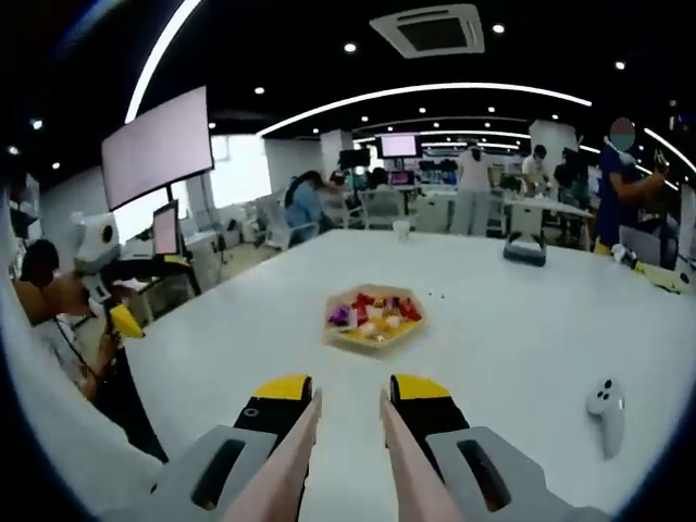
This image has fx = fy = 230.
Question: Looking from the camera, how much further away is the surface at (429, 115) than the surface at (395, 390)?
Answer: 4.5 metres

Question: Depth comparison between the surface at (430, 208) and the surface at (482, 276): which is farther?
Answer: The surface at (430, 208)

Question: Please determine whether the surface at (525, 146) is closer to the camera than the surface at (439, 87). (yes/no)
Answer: No

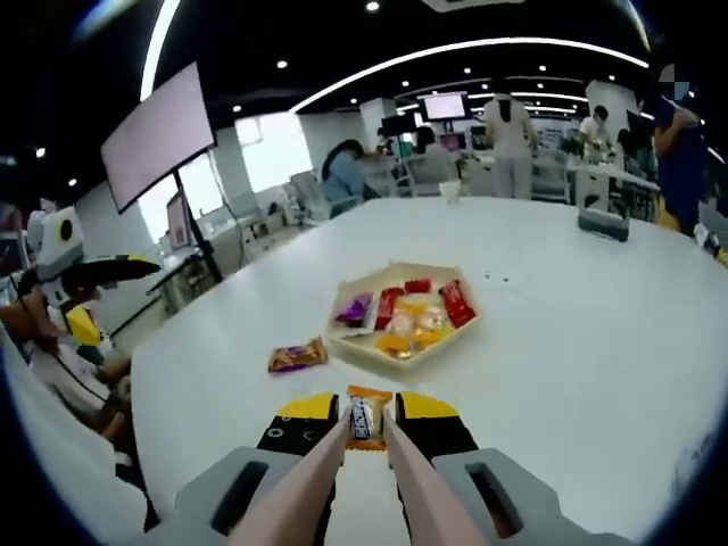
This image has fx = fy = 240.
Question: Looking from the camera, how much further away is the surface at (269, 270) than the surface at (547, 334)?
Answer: 0.4 metres

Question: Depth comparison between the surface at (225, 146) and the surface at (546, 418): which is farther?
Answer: The surface at (225, 146)

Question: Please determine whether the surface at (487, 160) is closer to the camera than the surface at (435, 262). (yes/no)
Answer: No

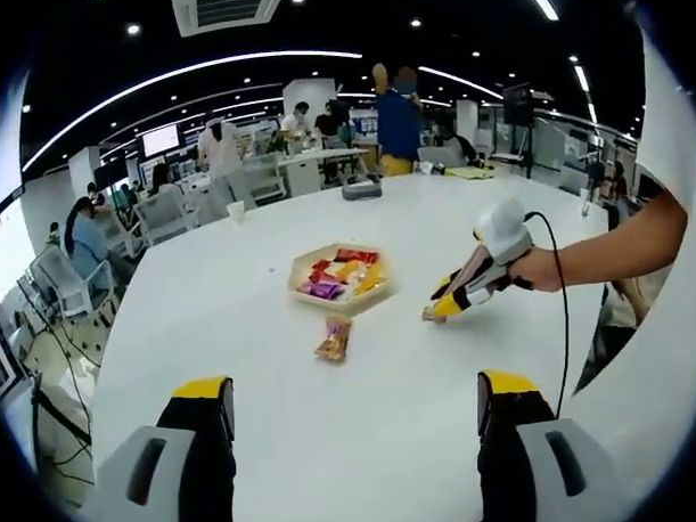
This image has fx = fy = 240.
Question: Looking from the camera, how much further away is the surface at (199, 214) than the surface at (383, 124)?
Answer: 0.7 metres

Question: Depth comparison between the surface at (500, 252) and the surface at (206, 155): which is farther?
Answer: The surface at (206, 155)

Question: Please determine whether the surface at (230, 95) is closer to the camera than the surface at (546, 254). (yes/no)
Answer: No

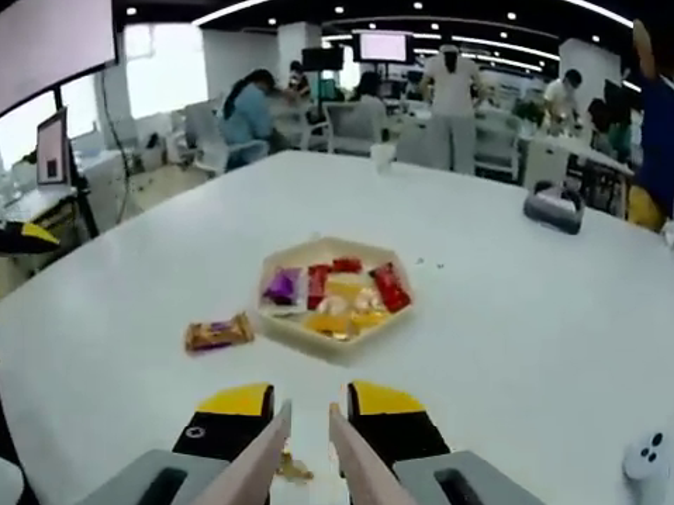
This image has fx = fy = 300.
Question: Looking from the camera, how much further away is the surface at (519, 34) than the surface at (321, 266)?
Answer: 3.4 metres

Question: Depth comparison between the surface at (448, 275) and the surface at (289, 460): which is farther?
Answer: The surface at (448, 275)

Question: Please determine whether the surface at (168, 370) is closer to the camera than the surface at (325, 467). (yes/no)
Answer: No

